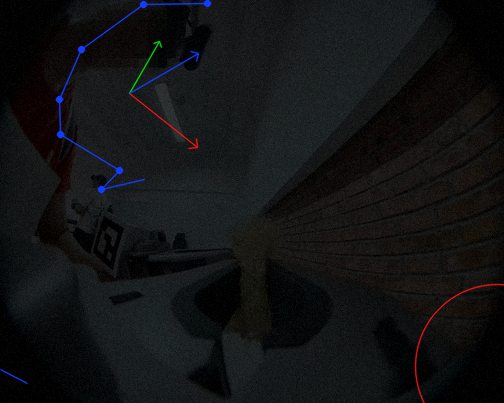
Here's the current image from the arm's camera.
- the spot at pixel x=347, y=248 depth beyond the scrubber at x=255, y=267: 0.30 m
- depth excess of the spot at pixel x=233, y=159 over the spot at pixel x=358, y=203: 2.71 m
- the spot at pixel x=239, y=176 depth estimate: 2.96 m
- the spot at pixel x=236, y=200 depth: 2.78 m
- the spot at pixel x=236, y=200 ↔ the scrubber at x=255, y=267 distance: 2.72 m
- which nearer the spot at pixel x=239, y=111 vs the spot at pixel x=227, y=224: the spot at pixel x=239, y=111
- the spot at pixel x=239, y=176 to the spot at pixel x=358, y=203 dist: 2.76 m
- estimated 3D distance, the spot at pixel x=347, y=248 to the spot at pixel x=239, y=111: 2.36 m
